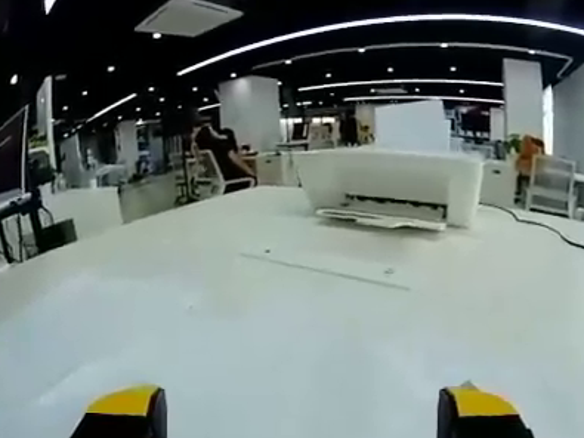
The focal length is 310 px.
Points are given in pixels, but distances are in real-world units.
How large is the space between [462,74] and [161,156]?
18.974ft

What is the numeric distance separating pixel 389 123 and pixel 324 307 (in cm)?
73.0

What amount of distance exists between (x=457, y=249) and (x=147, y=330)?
1.542ft

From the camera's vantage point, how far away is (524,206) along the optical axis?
234.6cm

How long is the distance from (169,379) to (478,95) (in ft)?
21.344

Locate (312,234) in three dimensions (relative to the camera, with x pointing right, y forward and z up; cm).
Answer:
(3.9, 58.2, -2.9)

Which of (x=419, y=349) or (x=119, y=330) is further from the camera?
(x=119, y=330)

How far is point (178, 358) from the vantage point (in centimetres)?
24.1

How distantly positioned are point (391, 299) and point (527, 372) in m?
0.173

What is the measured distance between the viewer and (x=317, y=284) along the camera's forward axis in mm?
377

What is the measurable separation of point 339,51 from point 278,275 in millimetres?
5569

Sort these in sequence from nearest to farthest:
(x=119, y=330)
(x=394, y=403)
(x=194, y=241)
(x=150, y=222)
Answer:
(x=394, y=403)
(x=119, y=330)
(x=194, y=241)
(x=150, y=222)

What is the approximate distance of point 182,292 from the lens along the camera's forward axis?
0.370 metres

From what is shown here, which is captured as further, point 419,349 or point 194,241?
point 194,241

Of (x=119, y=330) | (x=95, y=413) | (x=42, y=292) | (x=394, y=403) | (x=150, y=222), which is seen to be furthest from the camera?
(x=150, y=222)

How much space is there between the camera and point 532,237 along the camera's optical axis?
1.625 feet

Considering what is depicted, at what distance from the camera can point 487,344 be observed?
0.227m

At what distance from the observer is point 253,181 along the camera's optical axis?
10.187 feet

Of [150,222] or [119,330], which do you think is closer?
[119,330]

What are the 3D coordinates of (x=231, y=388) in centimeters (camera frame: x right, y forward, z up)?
(-4.7, 20.7, -12.7)

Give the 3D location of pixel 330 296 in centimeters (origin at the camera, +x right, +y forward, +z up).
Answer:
(4.4, 34.3, -8.8)

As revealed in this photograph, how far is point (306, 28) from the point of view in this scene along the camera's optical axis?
3.828m

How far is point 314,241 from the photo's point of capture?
537 millimetres
